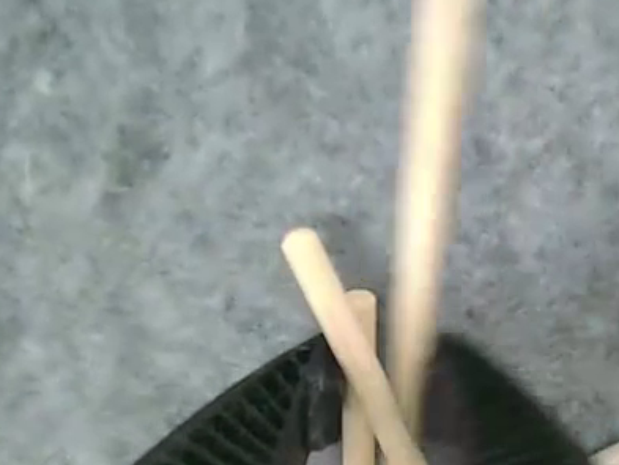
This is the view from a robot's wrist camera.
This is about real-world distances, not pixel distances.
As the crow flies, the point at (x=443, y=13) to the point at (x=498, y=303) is 2 in.
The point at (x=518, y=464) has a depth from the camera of 4 in.
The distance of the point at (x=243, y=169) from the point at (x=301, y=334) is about 1 in.
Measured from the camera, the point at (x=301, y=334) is 4 in away.
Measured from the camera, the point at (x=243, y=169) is 4 in away.
